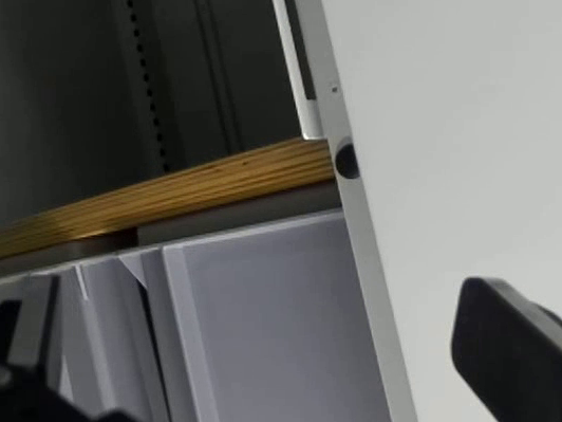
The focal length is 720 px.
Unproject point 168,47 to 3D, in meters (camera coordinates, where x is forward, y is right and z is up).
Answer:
(1.213, -0.189, 0.277)

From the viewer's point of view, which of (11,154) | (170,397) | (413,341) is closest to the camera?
(413,341)

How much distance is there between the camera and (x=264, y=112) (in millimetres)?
1138

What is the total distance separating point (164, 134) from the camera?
1195 millimetres

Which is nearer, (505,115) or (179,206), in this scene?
(505,115)

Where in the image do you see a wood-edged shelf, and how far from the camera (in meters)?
(124, 209), 0.457 meters

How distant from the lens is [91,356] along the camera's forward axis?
0.49m

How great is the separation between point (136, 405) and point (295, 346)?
0.16 metres

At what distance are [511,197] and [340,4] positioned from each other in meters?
0.10

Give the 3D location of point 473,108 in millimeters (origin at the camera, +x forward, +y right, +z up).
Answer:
(295, 69, 38)

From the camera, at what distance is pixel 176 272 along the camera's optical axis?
43.6 centimetres

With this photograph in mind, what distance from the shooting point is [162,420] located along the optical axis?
1.652 feet

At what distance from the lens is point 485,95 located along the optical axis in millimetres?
292

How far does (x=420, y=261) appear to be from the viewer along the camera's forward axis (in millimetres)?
313

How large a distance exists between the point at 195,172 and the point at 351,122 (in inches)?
4.97

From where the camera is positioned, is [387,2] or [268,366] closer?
[387,2]

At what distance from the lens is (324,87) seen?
0.34m

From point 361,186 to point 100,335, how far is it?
0.802 ft
